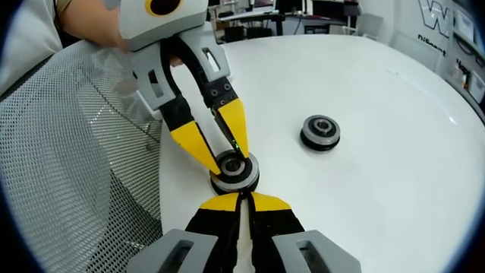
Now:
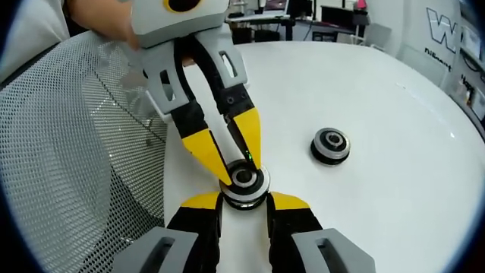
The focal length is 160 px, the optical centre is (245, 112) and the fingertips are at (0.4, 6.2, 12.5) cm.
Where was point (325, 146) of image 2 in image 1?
[314, 133]
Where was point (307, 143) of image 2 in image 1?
[297, 130]
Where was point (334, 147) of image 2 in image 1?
[323, 134]
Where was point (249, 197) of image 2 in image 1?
[238, 185]
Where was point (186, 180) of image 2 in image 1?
[180, 176]
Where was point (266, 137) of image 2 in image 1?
[253, 127]
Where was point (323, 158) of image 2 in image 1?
[313, 145]
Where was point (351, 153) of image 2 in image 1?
[342, 139]
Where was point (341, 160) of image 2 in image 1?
[332, 145]
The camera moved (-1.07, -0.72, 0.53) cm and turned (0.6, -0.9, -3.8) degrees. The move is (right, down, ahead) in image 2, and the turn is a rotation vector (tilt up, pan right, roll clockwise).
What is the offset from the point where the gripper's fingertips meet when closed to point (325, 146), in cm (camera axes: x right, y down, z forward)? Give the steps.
Same point in image 1: (314, 133)
Lens distortion: too large to triangulate
Estimated depth ≈ 14.1 cm
Right of the camera ≈ 8.0 cm
Down from the camera ≈ 3.3 cm
From the fingertips = (right, down, depth) - fingertips = (8.0, 3.3, 14.1) - (0.4, 6.2, 12.5) = (7.6, -2.9, 1.6) cm
Between the fingers? no
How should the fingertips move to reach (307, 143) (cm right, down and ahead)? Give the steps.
Same point in image 1: (297, 130)
Lens distortion: too large to triangulate
Estimated depth ≈ 17.0 cm
Right of the camera ≈ 7.1 cm
Down from the camera ≈ 3.5 cm
From the fingertips = (right, down, depth) - fingertips = (7.1, 3.5, 17.0) - (0.4, 6.2, 12.5) = (6.7, -2.7, 4.5) cm
Between the fingers? no
